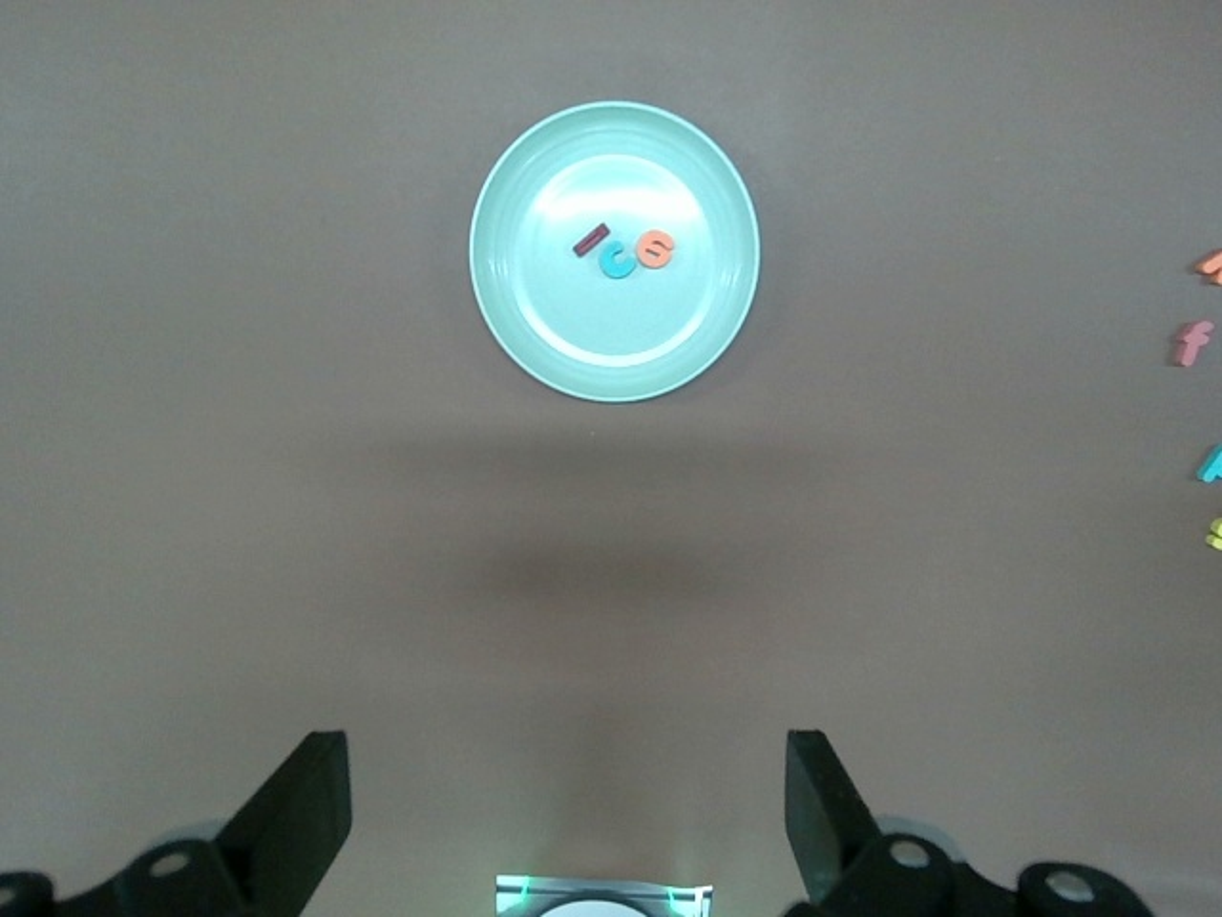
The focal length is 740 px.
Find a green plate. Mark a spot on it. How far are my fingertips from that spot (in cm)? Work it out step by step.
Where the fingertips would meet: pixel (570, 746), depth ≈ 16.4 cm
Green plate: pixel (625, 167), depth ≈ 50.3 cm
Forward = object depth - fingertip depth = 50.3 - 16.4 = 33.9 cm
Right of the fingertips ≈ 1.6 cm
Down from the fingertips ≈ -26.6 cm
Total distance = √(forward² + right² + down²) = √(33.9² + 1.6² + (-26.6)²) = 43.1 cm
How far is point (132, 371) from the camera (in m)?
0.541
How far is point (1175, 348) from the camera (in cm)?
54.2
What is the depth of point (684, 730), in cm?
61.6
